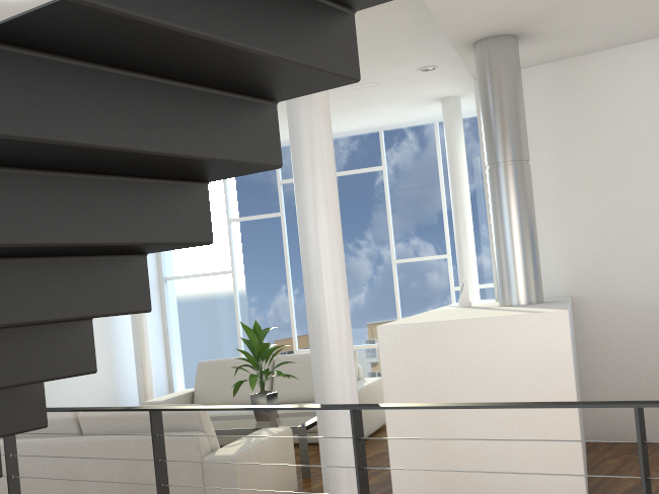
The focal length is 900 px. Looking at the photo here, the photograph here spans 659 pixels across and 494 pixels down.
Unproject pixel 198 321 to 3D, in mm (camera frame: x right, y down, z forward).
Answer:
(-1281, 727, 8688)

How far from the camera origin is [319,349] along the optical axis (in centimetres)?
301

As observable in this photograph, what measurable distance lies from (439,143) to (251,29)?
253 inches

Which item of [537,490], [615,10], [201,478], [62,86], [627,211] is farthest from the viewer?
[627,211]

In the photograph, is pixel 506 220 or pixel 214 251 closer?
pixel 506 220

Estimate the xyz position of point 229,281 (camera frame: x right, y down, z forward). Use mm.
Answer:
(-963, 337, 8612)

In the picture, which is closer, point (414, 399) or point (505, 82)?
point (414, 399)

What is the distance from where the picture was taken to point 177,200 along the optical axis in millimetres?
2294

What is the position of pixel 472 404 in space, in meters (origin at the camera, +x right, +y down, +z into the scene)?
(0.33, 0.37, 2.11)

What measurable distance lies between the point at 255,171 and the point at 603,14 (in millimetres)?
2787

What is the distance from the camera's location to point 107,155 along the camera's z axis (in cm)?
183

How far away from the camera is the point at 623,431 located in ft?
16.8

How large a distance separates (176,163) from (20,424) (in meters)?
1.14

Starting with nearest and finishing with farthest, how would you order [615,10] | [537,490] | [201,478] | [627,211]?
[537,490]
[201,478]
[615,10]
[627,211]

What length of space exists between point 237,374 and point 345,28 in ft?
15.8

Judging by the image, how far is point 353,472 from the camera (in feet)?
9.81

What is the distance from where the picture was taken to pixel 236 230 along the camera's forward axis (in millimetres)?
8608

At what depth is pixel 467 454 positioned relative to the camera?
358cm

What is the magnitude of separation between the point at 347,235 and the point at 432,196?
2.78 ft

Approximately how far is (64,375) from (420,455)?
64.8 inches

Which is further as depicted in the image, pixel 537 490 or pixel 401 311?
pixel 401 311

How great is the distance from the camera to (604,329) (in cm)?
519

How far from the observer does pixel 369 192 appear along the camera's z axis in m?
8.27
